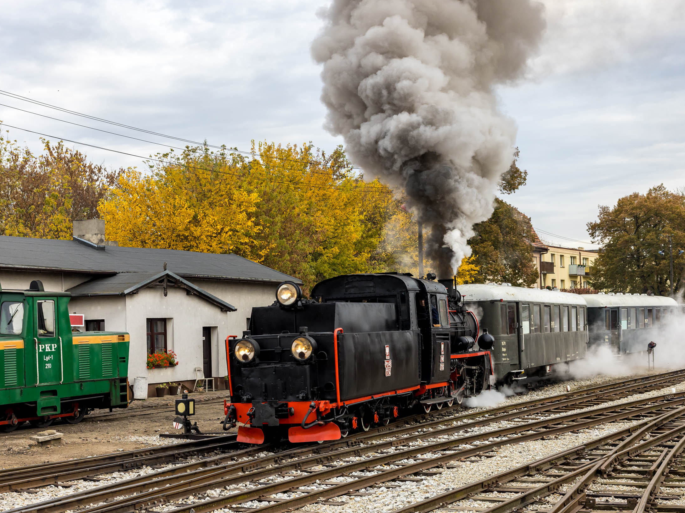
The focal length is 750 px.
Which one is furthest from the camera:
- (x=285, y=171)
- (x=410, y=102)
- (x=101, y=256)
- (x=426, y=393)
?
(x=285, y=171)

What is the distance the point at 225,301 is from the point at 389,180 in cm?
868

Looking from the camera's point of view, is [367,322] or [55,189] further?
[55,189]

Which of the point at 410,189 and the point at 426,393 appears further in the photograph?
the point at 410,189

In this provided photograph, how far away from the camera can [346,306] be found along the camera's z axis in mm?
11658

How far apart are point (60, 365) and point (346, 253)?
21.7 metres

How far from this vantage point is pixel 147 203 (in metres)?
33.5

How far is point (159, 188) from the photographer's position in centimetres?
3464

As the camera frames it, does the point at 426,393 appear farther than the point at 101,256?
No

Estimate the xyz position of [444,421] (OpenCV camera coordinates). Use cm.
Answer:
(192, 312, 1407)

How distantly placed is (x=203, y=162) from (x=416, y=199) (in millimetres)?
20571

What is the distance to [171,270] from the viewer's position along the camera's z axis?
23709 millimetres

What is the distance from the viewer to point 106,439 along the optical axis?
13.8 metres

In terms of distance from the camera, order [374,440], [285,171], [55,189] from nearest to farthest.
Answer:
1. [374,440]
2. [285,171]
3. [55,189]

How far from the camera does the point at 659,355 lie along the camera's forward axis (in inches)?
1380

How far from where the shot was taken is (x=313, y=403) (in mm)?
11019

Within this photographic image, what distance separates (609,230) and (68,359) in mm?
47027

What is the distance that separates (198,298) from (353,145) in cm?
748

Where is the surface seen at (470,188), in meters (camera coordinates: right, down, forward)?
(3.20, -1.70, 18.68)

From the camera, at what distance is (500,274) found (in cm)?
4054

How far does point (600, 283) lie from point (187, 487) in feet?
167

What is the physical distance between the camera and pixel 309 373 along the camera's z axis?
11059 millimetres

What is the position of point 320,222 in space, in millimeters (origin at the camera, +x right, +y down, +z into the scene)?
(-1020, -1617, 35439)
